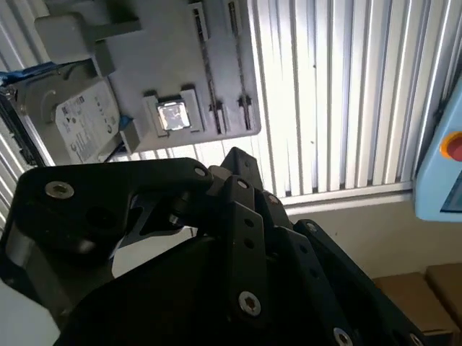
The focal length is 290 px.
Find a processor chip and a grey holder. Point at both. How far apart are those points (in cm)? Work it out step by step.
Processor chip: at (172, 112), depth: about 34.4 cm
Grey holder: at (69, 40), depth: about 19.0 cm
Gap across the image: about 4.2 cm
Depth gap = 34.4 - 19.0 = 15.4 cm
Straight-line distance = sqrt(gap across the image^2 + depth gap^2) = sqrt(4.2^2 + 15.4^2) = 16.0 cm
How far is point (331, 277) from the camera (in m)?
0.098
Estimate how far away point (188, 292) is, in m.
0.068
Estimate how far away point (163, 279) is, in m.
0.067
